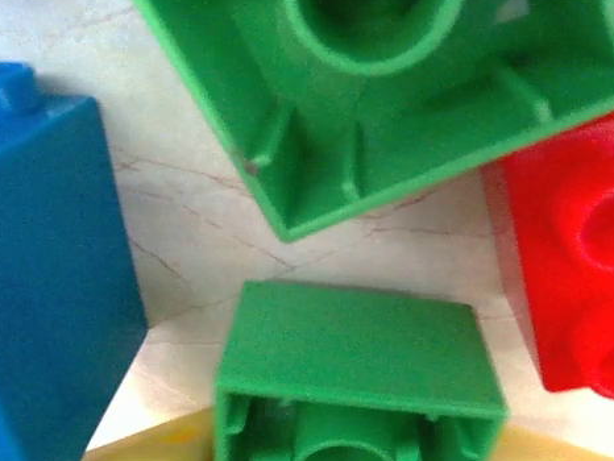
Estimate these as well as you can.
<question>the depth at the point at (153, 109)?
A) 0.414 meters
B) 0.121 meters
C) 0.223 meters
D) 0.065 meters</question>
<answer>D</answer>
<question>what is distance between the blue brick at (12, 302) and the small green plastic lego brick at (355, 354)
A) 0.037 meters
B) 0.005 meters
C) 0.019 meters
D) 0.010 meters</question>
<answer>A</answer>
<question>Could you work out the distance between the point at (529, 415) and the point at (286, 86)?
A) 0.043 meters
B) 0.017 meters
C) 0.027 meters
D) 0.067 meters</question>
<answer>D</answer>
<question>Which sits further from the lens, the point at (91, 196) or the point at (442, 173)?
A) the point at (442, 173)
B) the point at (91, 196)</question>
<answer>B</answer>
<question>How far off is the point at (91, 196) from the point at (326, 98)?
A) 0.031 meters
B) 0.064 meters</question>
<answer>A</answer>
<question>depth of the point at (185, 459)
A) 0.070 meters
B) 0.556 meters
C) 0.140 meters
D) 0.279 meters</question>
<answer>A</answer>
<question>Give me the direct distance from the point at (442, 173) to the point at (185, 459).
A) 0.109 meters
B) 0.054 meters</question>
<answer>B</answer>
